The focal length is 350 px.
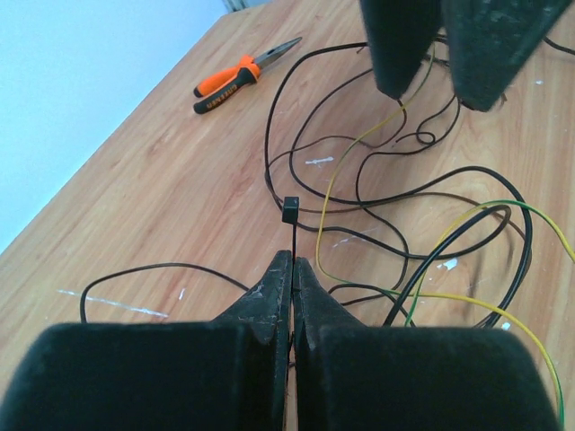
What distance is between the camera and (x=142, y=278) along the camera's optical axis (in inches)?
12.05

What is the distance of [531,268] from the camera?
17.9 cm

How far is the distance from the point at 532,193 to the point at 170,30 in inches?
25.51

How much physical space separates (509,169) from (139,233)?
1.055 ft

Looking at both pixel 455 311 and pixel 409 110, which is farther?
pixel 409 110

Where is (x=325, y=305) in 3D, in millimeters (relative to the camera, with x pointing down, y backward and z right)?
(22, -91, 8)

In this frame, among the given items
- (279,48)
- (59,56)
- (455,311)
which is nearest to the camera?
(455,311)

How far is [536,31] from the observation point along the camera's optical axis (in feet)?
0.280

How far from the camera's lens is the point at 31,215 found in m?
0.492

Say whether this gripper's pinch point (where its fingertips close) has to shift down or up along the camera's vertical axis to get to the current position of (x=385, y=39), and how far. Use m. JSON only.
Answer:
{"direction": "up", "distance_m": 0.094}

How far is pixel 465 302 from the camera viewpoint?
183mm

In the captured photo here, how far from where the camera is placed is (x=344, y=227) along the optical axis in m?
0.246

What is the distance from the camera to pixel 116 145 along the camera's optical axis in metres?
0.519

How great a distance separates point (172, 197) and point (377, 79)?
0.269 metres

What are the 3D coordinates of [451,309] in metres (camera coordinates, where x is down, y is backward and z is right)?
(0.048, -0.183, 0.083)

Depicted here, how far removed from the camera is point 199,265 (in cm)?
28.6

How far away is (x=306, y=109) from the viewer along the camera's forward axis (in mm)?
357

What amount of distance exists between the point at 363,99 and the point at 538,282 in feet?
0.718

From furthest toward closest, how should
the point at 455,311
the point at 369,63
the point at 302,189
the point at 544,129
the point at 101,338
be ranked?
1. the point at 369,63
2. the point at 302,189
3. the point at 544,129
4. the point at 455,311
5. the point at 101,338

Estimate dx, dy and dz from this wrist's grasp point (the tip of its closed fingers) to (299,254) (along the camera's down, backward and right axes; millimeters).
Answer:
(7, -100, 5)

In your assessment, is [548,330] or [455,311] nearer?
[548,330]

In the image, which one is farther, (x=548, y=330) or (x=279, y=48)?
(x=279, y=48)

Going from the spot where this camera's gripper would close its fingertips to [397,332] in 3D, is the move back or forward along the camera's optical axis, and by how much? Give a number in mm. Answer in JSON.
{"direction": "back", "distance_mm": 115}

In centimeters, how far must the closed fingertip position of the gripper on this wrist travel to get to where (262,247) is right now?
12.1

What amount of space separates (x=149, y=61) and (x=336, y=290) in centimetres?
57.3

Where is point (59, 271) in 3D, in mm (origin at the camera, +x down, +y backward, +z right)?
(56, -371, -249)

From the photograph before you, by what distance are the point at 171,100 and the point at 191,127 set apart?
0.403 feet
